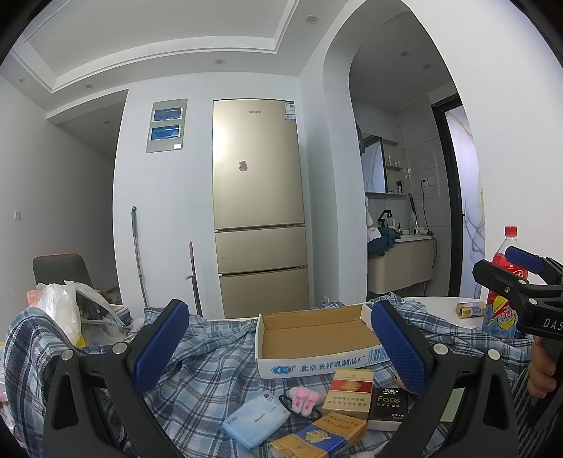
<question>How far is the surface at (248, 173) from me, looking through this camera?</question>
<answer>Approx. 1.2 meters</answer>
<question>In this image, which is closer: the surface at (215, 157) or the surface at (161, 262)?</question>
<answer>The surface at (215, 157)</answer>
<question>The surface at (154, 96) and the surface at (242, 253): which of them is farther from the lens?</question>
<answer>The surface at (154, 96)</answer>
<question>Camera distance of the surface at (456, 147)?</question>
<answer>Approx. 1.5 meters</answer>
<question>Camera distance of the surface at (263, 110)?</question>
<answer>Approx. 1.2 meters</answer>
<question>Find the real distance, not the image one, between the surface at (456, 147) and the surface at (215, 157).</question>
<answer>Approx. 2.1 meters</answer>
